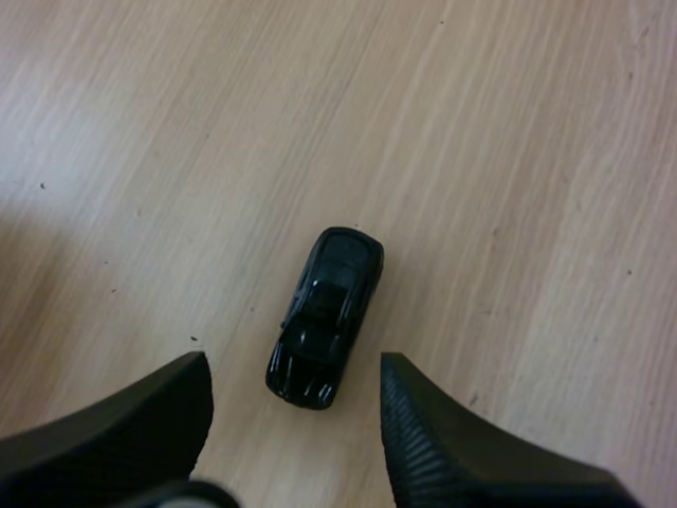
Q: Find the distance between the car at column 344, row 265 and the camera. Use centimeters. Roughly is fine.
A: Maybe 15 centimeters.
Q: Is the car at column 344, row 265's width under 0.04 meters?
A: Yep
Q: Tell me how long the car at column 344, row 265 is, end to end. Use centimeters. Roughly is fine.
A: It measures roughly 7 centimeters.
